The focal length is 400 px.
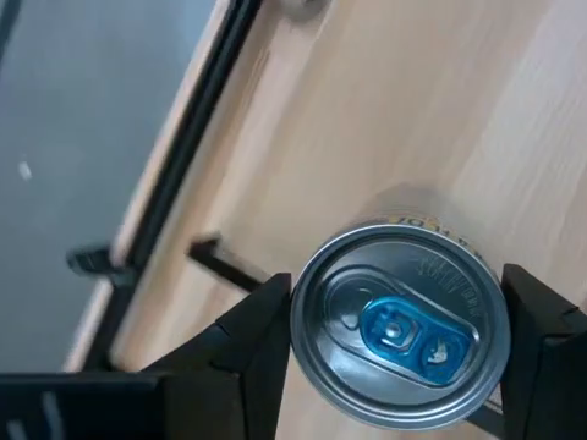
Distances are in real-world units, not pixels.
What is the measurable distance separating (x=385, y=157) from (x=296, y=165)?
0.166 ft

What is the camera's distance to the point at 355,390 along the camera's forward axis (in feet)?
0.28

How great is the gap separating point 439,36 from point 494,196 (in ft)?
0.29

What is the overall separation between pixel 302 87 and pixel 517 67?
4.49 inches

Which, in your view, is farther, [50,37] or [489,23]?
[50,37]

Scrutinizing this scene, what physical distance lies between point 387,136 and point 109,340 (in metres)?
0.37

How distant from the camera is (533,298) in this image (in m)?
0.07

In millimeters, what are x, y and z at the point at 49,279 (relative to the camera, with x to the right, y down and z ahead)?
(-791, 193, 1339)

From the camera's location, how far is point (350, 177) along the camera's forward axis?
22.1 centimetres

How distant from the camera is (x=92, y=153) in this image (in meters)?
1.25

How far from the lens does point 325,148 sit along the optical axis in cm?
22.3

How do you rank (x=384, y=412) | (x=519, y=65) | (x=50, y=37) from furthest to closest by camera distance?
(x=50, y=37) → (x=519, y=65) → (x=384, y=412)

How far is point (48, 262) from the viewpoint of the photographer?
4.388 ft

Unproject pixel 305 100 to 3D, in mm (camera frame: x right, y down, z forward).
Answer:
(7, -67, 224)

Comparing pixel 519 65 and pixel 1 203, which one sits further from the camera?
pixel 1 203

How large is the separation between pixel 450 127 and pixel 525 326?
0.529 ft

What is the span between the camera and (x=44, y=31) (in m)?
1.25

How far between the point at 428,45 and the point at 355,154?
2.72 inches

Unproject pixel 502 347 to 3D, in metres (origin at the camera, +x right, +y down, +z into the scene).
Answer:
(0.034, 0.021, 0.062)

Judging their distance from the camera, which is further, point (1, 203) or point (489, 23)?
point (1, 203)

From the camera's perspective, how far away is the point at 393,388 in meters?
0.08

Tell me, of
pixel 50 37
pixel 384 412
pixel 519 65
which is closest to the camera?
pixel 384 412

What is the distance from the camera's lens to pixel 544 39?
0.19 meters
